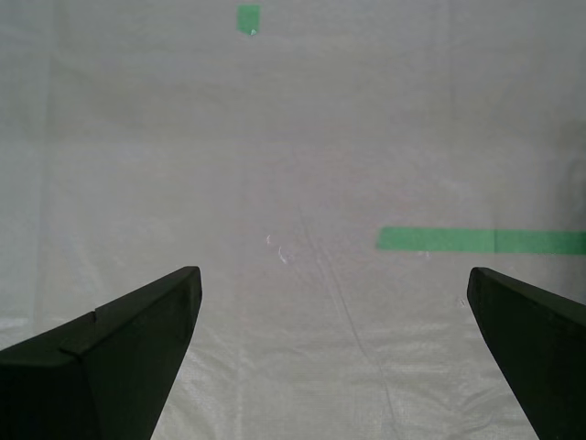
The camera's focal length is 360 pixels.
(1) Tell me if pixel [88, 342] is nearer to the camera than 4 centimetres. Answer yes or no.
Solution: No
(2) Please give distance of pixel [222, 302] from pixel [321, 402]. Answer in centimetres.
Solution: 11.3 centimetres
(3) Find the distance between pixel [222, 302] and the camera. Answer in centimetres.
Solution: 29.3 centimetres
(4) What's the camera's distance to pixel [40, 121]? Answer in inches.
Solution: 12.2 inches
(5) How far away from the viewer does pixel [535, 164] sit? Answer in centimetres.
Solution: 29.4 centimetres
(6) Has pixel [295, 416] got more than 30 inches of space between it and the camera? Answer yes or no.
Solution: No
